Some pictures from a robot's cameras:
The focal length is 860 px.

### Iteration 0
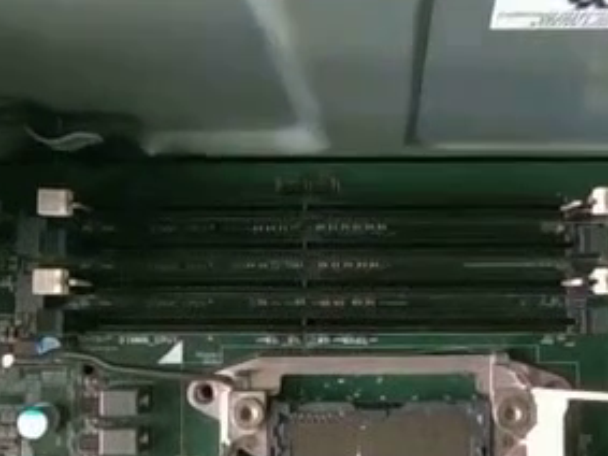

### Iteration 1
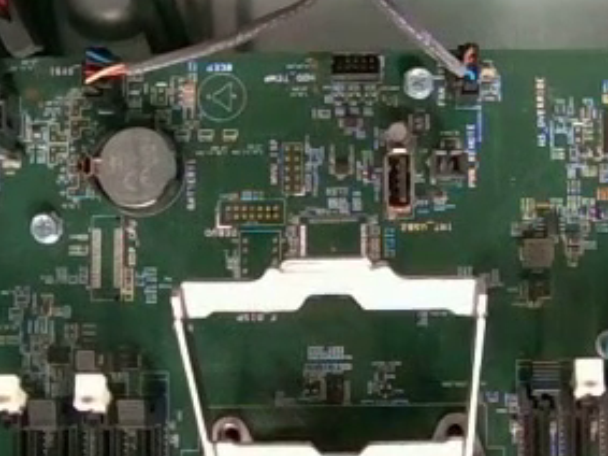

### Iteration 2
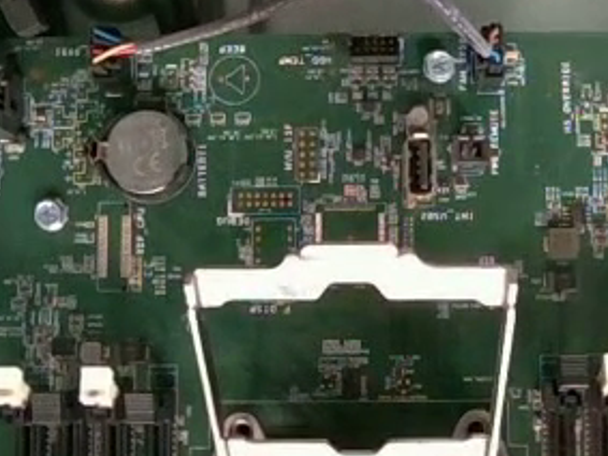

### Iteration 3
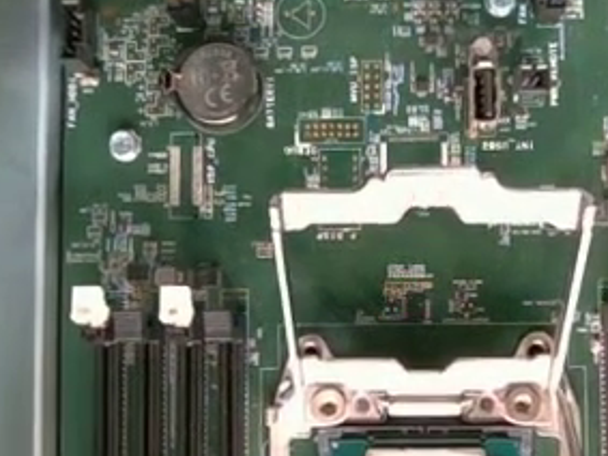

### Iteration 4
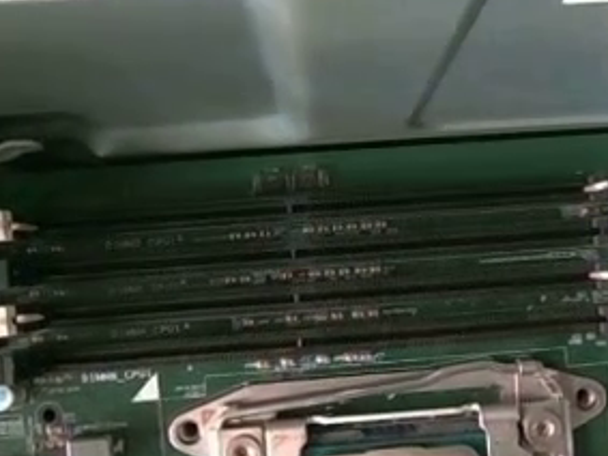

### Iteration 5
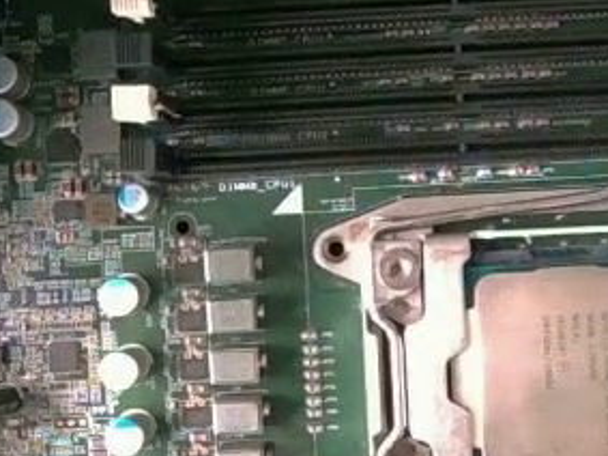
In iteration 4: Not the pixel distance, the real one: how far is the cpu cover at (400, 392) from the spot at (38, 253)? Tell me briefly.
roughly 9 centimetres
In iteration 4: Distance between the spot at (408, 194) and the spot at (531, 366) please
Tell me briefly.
That's roughly 5 centimetres.
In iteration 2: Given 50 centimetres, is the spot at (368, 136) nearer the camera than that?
Yes
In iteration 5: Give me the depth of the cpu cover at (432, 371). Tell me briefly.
Around 17 centimetres.
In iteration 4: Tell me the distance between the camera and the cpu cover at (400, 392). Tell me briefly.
Roughly 20 centimetres from the viewpoint.
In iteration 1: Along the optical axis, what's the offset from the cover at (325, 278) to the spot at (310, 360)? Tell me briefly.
Around 5 centimetres deeper.
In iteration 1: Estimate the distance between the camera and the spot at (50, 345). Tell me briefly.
The spot at (50, 345) sits about 22 centimetres away.
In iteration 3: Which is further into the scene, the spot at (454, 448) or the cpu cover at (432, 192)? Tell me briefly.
Looks like the spot at (454, 448).
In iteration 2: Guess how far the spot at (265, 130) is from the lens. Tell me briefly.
I'd say 21 centimetres.
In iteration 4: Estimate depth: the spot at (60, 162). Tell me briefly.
Roughly 20 centimetres.
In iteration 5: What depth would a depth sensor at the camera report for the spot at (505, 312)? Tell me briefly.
That's 17 centimetres.
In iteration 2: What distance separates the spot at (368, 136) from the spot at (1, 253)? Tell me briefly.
Around 9 centimetres.
